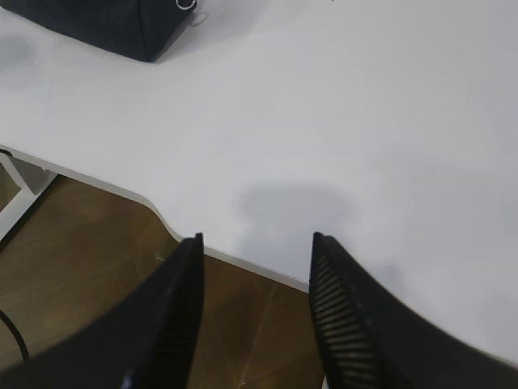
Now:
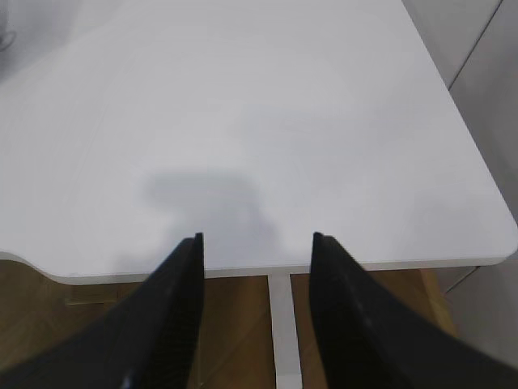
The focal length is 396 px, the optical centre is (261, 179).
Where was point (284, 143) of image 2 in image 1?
[419, 188]
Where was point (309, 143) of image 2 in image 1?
[446, 197]
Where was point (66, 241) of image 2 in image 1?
[191, 207]
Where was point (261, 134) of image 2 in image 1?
[398, 171]
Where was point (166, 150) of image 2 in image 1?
[300, 156]
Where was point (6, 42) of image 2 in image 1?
[197, 20]
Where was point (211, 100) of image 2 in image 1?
[358, 122]
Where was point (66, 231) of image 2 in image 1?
[194, 198]
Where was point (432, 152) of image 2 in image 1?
out of view
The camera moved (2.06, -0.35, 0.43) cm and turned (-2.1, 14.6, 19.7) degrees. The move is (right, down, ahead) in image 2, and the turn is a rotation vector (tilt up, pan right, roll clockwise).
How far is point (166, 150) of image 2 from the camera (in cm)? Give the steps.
Same point in image 1: (300, 156)
Lens distortion: small
Without the rotation = (300, 156) rotated by (2.1, -14.6, -19.7) degrees = (188, 147)
Disparity in x = 188 - 166 = 22 px
Pixels from centre = 188 - 261 = -73 px
Depth = (focal length * move right - pixels from centre * move ahead) / disparity = (396 * 2.06 - (-73) * 0.43) / 22 = (815.76 - (-31.39)) / 22 = 847.15 / 22 = 38.5 cm
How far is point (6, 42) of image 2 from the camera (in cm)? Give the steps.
Same point in image 1: (197, 20)
Lens distortion: small
Without the rotation = (197, 20) rotated by (2.1, -14.6, -19.7) degrees = (26, 40)
Disparity in x = 26 - 6 = 20 px
Pixels from centre = 26 - 261 = -235 px
Depth = (focal length * move right - pixels from centre * move ahead) / disparity = (396 * 2.06 - (-235) * 0.43) / 20 = (815.76 - (-101.05)) / 20 = 916.81 / 20 = 45.8 cm
